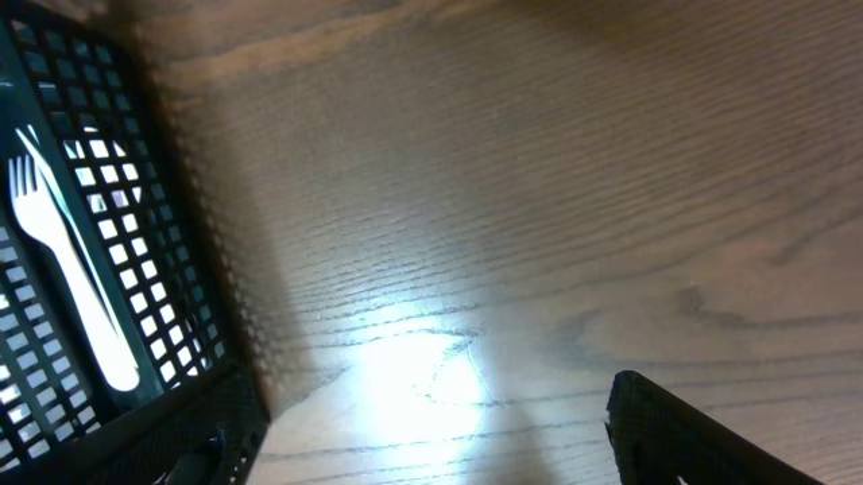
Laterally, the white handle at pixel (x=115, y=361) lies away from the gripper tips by 0.20 metres left.
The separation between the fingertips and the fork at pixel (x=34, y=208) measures 0.29 metres.
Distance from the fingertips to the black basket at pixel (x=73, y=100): 0.21 metres.
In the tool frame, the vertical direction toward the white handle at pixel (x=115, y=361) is down.
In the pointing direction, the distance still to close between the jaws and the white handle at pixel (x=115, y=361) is 0.15 metres.
